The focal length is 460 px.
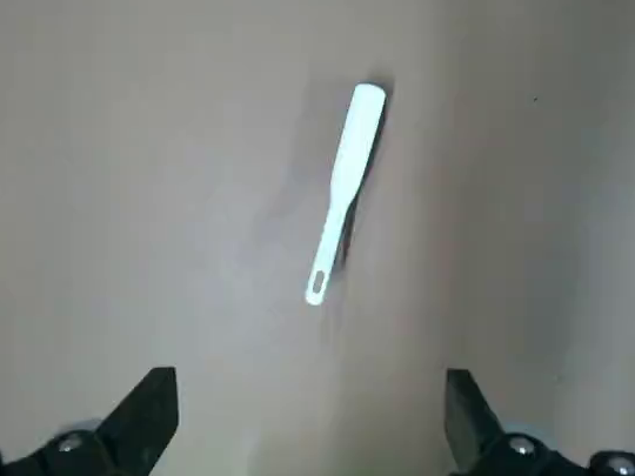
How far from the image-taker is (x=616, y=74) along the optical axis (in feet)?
1.841

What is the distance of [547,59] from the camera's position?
565 mm

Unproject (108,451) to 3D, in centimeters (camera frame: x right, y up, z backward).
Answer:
(-4.9, -5.1, -11.1)

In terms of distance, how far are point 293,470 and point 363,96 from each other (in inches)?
21.48

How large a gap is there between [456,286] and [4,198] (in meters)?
0.641

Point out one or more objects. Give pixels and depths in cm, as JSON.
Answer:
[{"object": "brush", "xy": [346, 182], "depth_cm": 57.1}]

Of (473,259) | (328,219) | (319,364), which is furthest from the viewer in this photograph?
(319,364)

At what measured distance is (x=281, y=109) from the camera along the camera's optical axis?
0.601 metres

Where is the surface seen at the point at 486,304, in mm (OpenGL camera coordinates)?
(234, -93, -624)

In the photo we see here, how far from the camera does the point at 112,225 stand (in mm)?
644

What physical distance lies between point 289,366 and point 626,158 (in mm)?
538

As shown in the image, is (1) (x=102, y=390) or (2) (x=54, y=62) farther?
(1) (x=102, y=390)

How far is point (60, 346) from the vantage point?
0.680m

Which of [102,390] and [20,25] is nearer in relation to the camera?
[20,25]

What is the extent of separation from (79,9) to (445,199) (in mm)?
540

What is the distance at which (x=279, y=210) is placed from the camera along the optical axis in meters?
0.624

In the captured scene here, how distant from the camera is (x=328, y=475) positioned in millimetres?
685

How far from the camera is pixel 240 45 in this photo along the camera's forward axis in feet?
1.937
